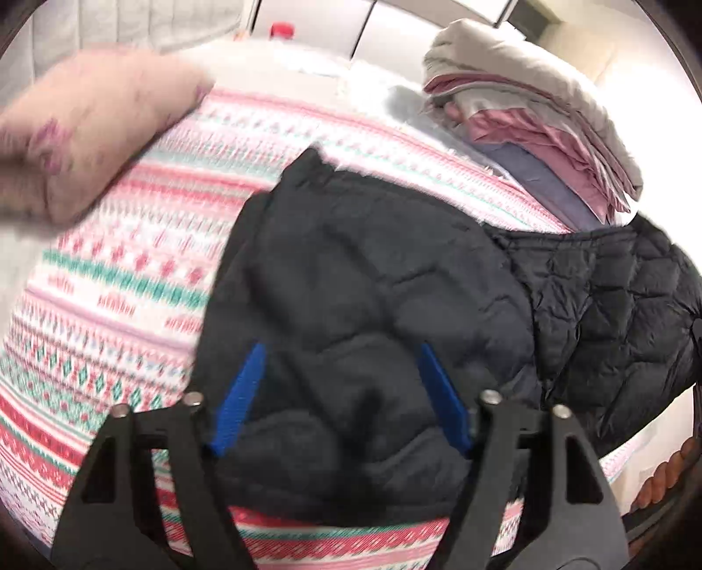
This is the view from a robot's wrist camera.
[request] Who is nearer to the camera, the patterned bedspread located at <131, 285> or the spot at pixel <145, 196>? Reply in plain English.
[reply] Between the patterned bedspread located at <131, 285> and the spot at pixel <145, 196>, the one closer to the camera is the patterned bedspread located at <131, 285>.
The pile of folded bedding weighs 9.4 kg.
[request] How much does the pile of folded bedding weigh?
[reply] 9.4 kg
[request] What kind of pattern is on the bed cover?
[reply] Striped bands of small geometric motifs
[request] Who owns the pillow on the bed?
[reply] The photo doesn't show who owns the pillow.
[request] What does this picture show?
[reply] A black quilted garment lies spread on a bed with a colourful patterned cover, seen between two gripper fingers, with a pillow and a pile of folded bedding behind it.
